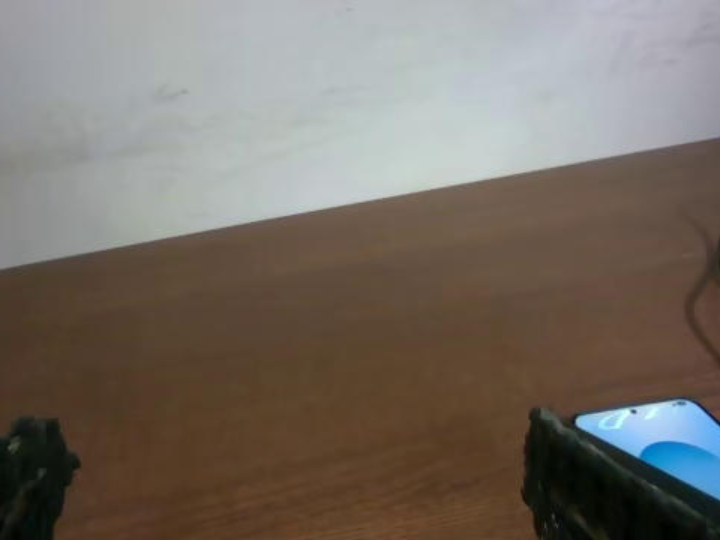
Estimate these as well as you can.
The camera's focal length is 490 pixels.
How far must the arm move sideways so the gripper is aligned with the phone?
a) right: 8.1 inches b) left: 8.1 inches
a)
how far in front of the tool tip is the phone, along the approach
a) 5.2 inches b) 3.1 inches
a)
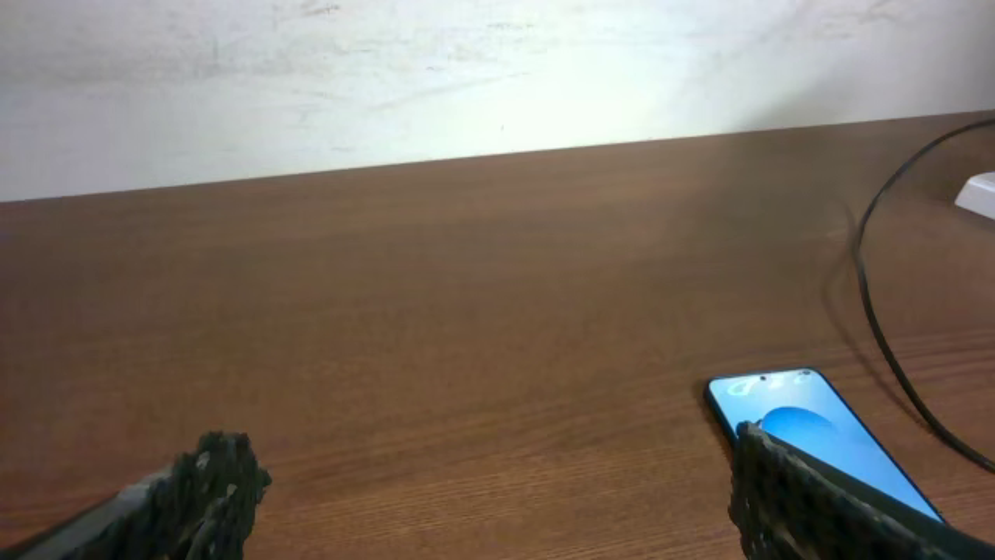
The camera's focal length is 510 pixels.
How far must the arm move sideways so the gripper is aligned with the phone?
a) left: 6.8 inches b) right: 6.8 inches
b)
how far in front of the tool tip is the phone, along the approach
a) 3.4 inches b) 12.6 inches c) 1.8 inches d) 6.5 inches
d)
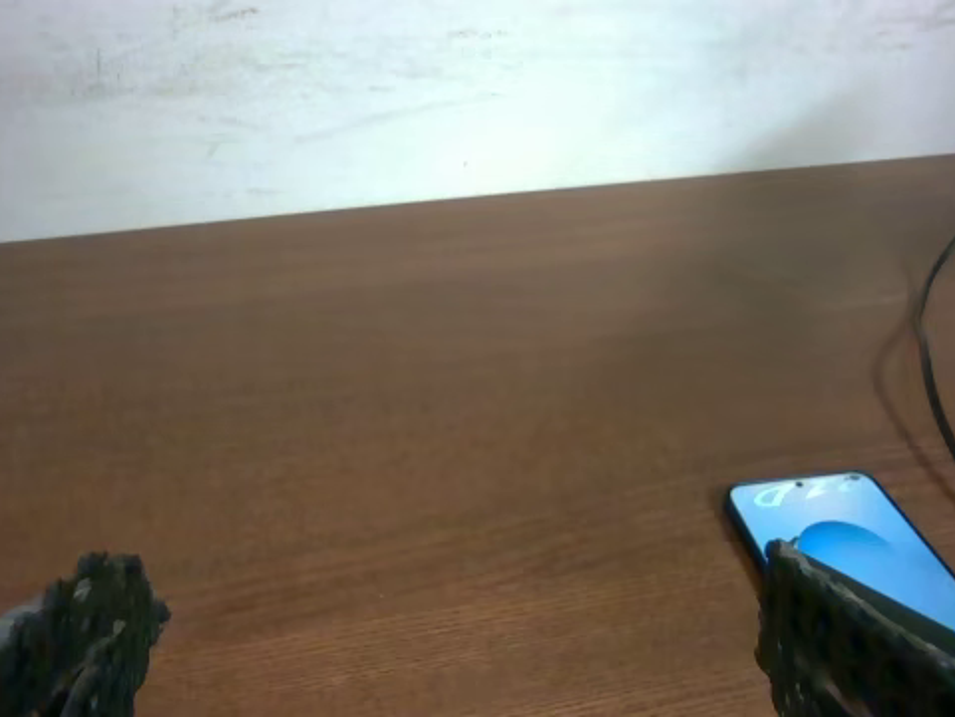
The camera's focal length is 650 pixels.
How far must the arm move sideways so the gripper is aligned with the phone?
a) right: 6.8 inches b) left: 6.8 inches
a)
how far in front of the tool tip is the phone, along the approach
a) 3.5 inches b) 6.6 inches
b)
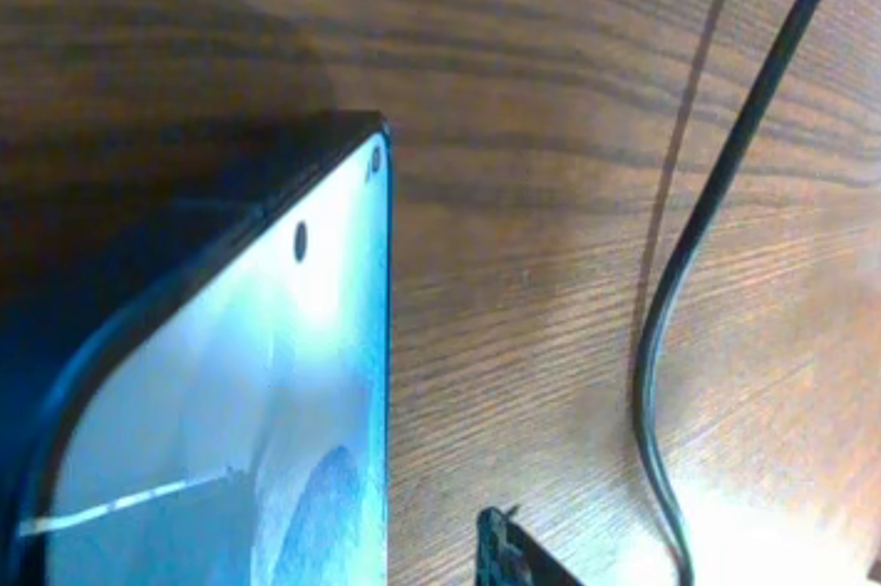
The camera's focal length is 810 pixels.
How far must the arm move sideways so the gripper is aligned with the phone? Report lengths in inches.
Left: 0.6 inches
